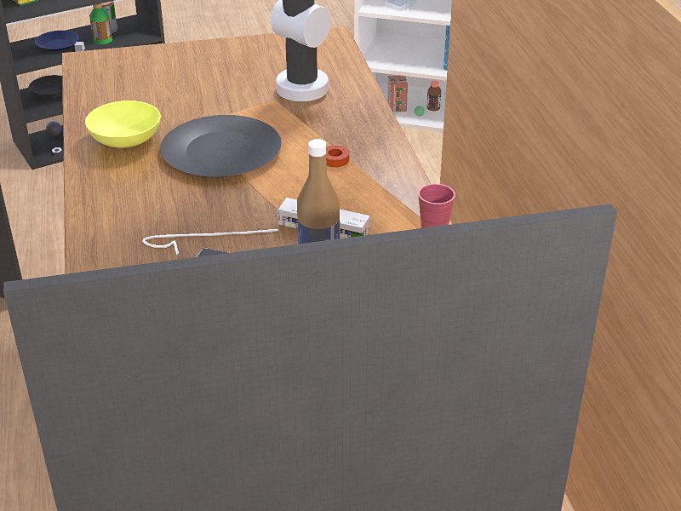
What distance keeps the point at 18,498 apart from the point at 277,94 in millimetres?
1159

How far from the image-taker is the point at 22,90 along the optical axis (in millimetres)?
3785

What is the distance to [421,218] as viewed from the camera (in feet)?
6.78

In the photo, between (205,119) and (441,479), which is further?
(205,119)

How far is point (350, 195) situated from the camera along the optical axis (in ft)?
7.24

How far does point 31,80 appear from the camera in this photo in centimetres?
427.1

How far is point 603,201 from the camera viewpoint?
6.923ft

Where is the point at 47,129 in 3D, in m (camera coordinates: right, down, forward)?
(-1.076, -0.464, 3.857)

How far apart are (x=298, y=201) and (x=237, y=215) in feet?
1.09

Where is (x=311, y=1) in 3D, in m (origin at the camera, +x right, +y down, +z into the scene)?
(-0.066, -0.585, 2.420)

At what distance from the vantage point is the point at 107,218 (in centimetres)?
214.1

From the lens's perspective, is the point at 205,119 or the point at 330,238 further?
the point at 205,119

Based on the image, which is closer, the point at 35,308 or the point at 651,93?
the point at 35,308

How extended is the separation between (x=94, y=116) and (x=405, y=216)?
777 mm

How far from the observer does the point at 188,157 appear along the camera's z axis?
7.619 ft

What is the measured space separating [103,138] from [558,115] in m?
0.99

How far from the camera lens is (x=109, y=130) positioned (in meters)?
2.41
